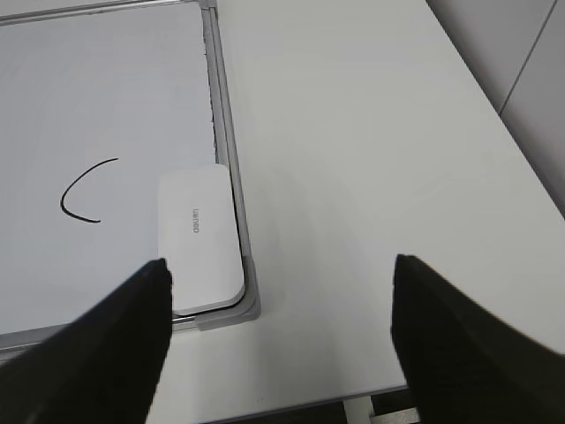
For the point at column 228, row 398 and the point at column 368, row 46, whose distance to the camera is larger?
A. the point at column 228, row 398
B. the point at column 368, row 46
B
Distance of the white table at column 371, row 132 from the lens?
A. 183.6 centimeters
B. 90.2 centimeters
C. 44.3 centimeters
C
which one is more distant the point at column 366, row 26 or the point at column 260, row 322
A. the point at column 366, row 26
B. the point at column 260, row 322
A
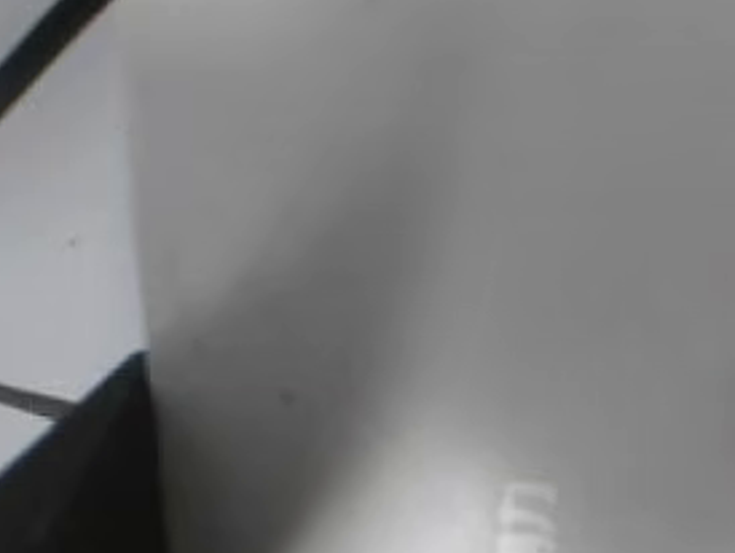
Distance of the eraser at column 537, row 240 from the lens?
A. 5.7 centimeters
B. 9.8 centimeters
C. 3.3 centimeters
B
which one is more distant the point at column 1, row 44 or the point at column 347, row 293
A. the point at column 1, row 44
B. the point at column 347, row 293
A
